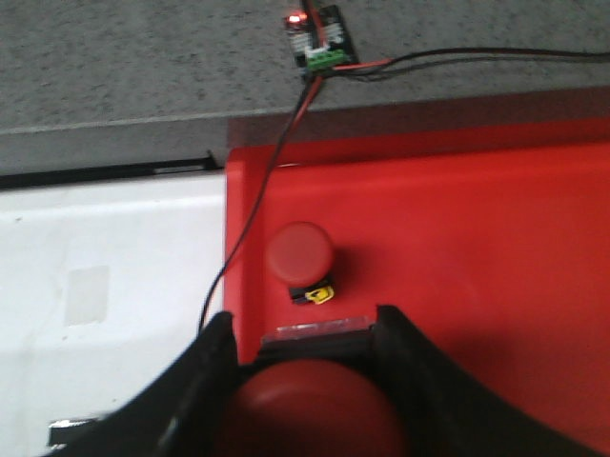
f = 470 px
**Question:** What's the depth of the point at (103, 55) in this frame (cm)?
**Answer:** 29.9 centimeters

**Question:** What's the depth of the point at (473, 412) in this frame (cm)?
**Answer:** 7.1 centimeters

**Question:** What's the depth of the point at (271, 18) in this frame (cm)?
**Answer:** 29.9 centimeters

